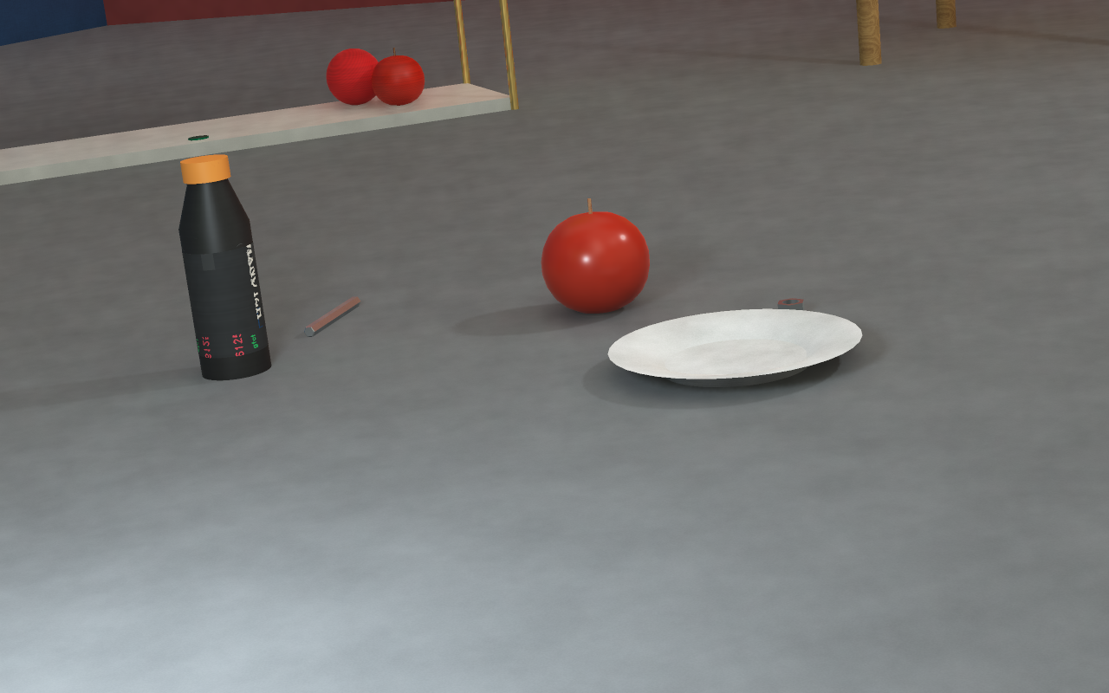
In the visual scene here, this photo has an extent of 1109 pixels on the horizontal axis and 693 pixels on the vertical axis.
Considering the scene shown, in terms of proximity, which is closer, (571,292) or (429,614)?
(429,614)

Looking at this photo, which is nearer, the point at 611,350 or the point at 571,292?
the point at 611,350

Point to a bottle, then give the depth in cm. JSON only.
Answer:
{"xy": [221, 273], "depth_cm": 114.0}

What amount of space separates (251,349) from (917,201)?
1.955ft

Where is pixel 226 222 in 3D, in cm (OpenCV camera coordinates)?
(-20.6, -7.8, 113.6)

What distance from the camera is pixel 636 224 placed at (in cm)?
150.3

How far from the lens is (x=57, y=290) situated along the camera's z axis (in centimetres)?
149.0

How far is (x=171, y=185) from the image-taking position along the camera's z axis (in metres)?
1.976

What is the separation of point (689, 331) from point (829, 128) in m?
0.823

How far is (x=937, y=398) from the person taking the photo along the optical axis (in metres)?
0.968

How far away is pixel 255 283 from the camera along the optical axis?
115.7 cm

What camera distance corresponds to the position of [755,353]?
107.4cm

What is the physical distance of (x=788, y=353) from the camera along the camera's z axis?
1066 mm

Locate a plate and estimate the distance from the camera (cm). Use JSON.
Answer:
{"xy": [735, 346], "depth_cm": 109.3}

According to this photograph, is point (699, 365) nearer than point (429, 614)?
No

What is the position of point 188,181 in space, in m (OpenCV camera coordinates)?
(-0.230, -0.104, 1.135)

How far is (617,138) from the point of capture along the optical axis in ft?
6.469

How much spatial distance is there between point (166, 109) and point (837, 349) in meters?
1.868

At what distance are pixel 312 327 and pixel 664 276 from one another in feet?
0.845
